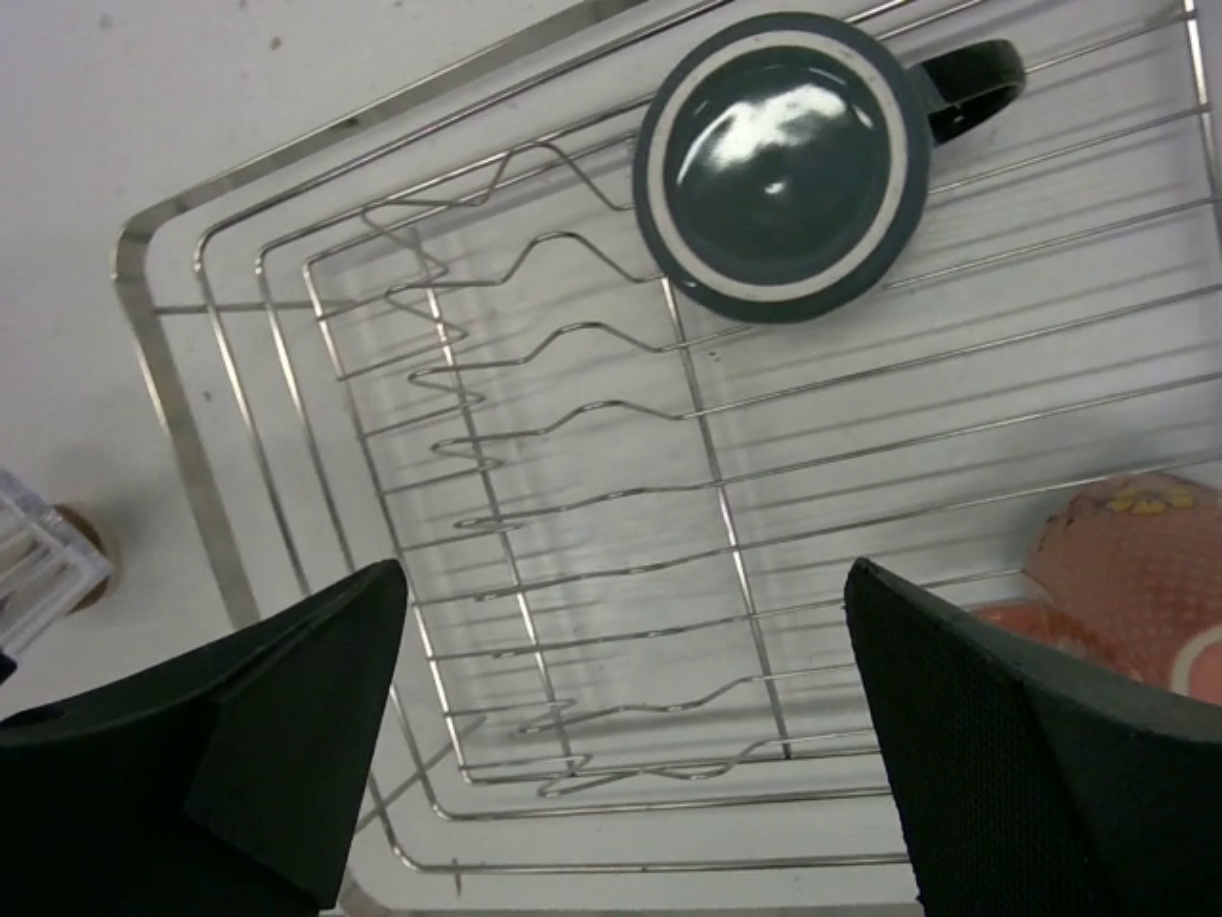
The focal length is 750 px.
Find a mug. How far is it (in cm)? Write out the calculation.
Position in the image: (787, 138)
Edge pixels: (691, 51), (918, 220)
Apparent size = sqrt((918 - 691)**2 + (220 - 51)**2) = 283 px
Actual size ~ 7.8 cm
Depth = focal length * actual size / apparent size = 750 * 7.8 / 283 = 20.7 cm
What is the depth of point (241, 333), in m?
0.41
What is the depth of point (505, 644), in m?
0.40
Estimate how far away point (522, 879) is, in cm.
42.7
